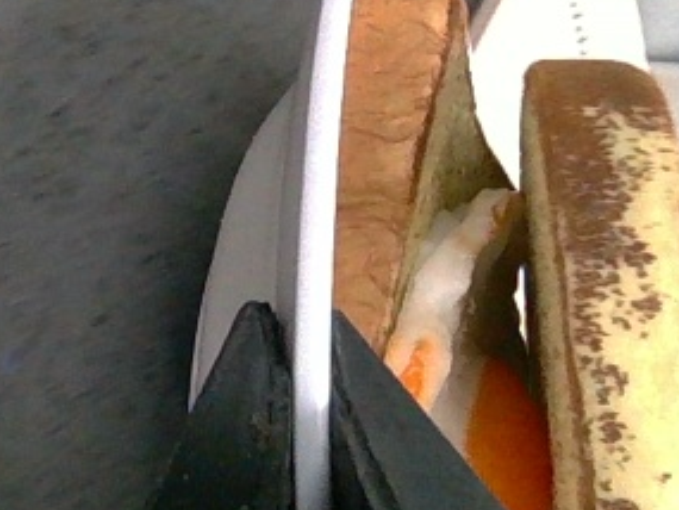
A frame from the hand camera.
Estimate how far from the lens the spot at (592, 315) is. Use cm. 12.7 centimeters.
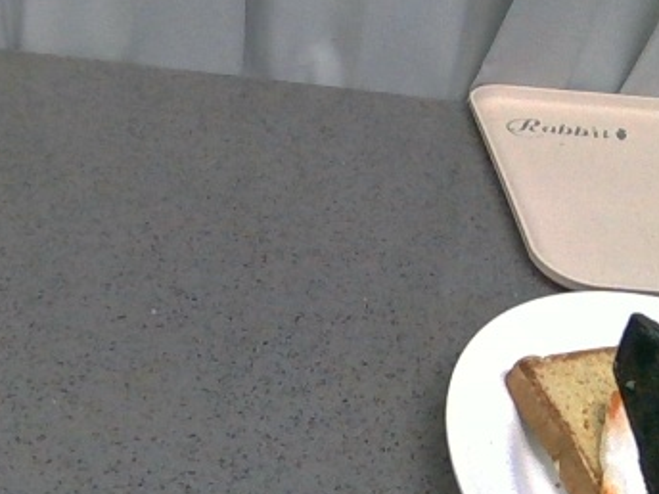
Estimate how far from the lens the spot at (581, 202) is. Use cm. 58.2 centimeters.
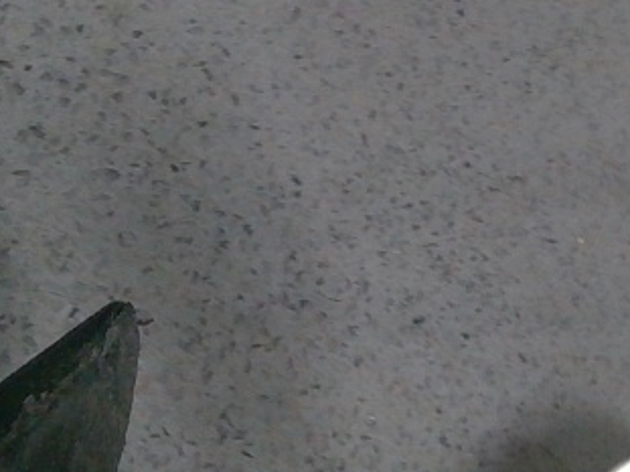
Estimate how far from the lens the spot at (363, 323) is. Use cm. 21.5 centimeters.
